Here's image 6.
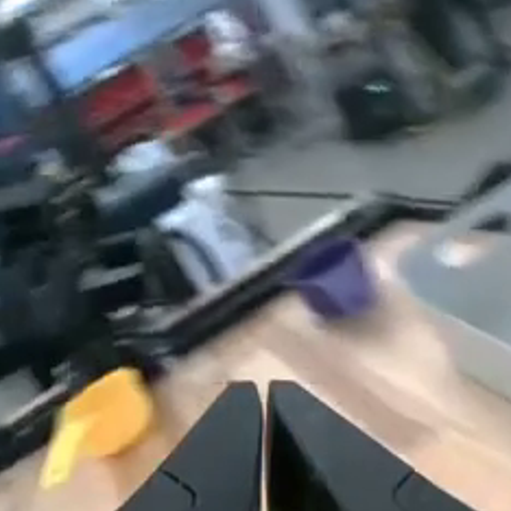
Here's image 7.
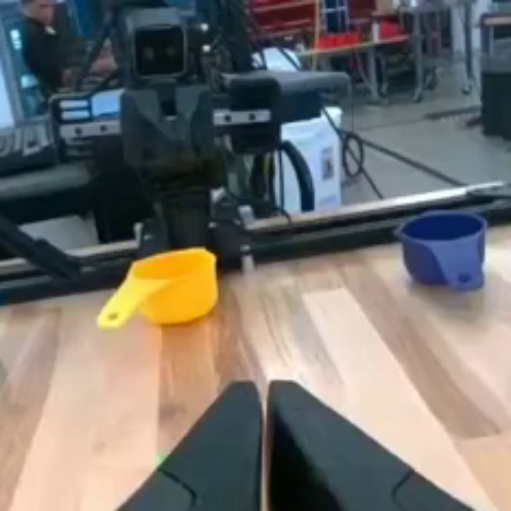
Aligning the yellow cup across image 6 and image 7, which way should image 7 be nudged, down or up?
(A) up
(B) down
B

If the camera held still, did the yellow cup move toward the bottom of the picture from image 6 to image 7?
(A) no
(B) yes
A

